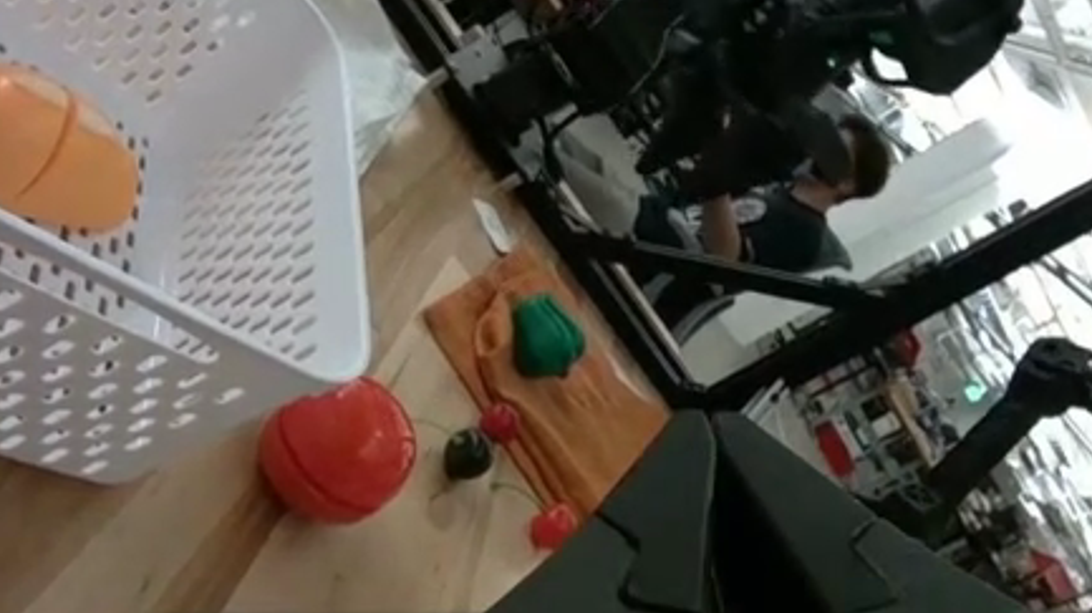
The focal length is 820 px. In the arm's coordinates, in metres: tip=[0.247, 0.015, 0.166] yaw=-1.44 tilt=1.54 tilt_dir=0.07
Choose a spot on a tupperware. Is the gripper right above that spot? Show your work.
Tupperware: at (89, 283)
Where the gripper would land: below the picture
Error right in the picture: about -0.069 m
Error up in the picture: about 0.069 m
Picture right, in the arm's axes = (cos(yaw), sin(yaw)) = (cos(-1.44), sin(-1.44)) = (0.130, -0.991)
Picture up, in the arm's axes = (-sin(yaw), cos(yaw)) = (0.991, 0.130)
Move = error right * picture right + error up * picture up = -0.069 * (0.130, -0.991) + 0.069 * (0.991, 0.130) = (0.059, 0.077) m
New position = tip + move = (0.247, 0.015) + (0.059, 0.077) = (0.306, 0.092) m
Length of the move = sqrt(0.059^2 + 0.077^2) = 0.097 m
Lined up (within 0.02 m)? 0.097 >= 0.02, so no
